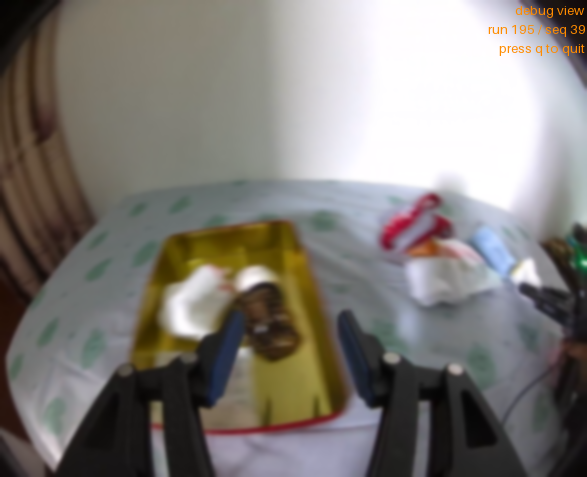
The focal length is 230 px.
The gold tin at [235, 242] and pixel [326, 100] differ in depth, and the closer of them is the gold tin at [235, 242].
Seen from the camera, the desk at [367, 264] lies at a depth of 11.7 inches.
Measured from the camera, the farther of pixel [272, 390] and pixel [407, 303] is pixel [407, 303].
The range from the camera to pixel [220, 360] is 2.9 inches.
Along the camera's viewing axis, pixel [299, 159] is 18.8 inches out.
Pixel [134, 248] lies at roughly 13.0 inches from the camera.
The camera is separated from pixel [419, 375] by 2.5 inches.
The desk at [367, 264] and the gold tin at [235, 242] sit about 7.2 inches from each other.
